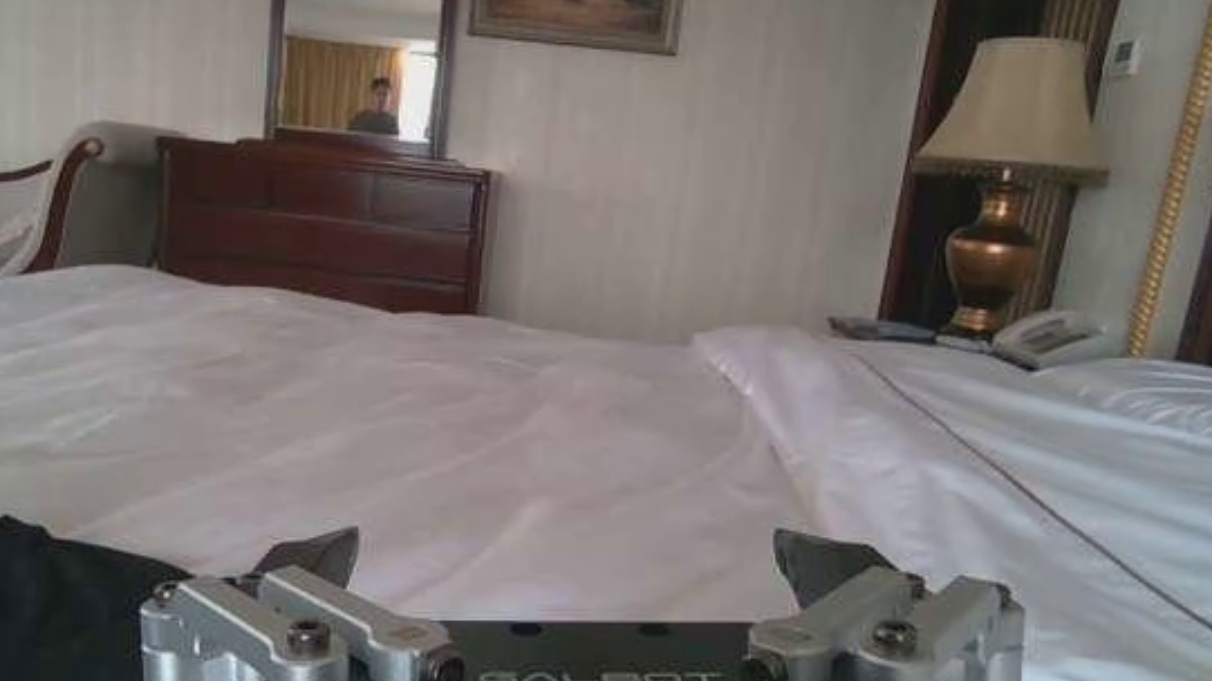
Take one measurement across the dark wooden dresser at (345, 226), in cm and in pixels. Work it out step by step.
Actual size ≈ 113.1 cm
Edge pixels: (165, 203), (483, 245)
Size in pixels = √((483 - 165)² + (245 - 203)²) = 321 px
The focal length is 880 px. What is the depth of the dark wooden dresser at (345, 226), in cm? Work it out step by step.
Distance = focal length · actual size / size in pixels = 880 · 113.1 / 321 = 310.1 cm
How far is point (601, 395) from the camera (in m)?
1.045
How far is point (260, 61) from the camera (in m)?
3.444
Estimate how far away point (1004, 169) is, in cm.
208.7
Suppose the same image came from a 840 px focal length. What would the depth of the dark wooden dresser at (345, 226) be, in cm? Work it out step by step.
Distance = focal length · actual size / size in pixels = 840 · 113.1 / 321 = 296.0 cm
